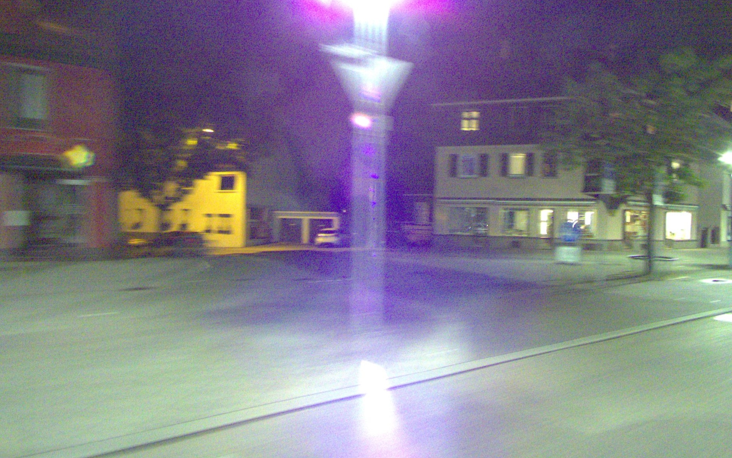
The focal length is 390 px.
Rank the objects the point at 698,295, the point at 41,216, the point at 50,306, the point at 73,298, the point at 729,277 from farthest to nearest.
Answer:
the point at 41,216, the point at 729,277, the point at 698,295, the point at 73,298, the point at 50,306

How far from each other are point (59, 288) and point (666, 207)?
108ft

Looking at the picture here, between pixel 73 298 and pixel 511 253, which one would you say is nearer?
pixel 73 298

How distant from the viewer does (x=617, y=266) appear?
14168 millimetres

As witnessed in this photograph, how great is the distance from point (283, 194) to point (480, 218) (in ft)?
62.7

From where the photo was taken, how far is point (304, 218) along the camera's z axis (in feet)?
115

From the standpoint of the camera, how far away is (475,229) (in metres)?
27.6

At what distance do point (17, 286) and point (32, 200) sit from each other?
663 cm

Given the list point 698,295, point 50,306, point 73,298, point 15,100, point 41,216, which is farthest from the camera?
point 41,216

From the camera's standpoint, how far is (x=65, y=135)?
505 inches

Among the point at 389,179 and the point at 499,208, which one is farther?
the point at 389,179

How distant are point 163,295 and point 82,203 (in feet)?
24.9

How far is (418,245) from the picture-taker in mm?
25221

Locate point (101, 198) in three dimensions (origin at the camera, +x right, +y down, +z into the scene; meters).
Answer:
(-8.83, -0.98, 13.29)

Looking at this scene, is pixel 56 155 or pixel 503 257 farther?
pixel 503 257

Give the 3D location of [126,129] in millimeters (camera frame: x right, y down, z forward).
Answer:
(-16068, -6423, 26609)

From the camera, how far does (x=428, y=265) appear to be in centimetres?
1437

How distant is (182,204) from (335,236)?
1348 centimetres

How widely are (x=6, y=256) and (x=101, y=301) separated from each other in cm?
802

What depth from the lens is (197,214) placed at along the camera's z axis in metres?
32.3

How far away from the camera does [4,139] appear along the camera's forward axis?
12276 millimetres

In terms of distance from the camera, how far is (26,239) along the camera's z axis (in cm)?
1324

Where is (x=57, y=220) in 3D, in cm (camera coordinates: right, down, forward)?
(-1172, -33, 1518)
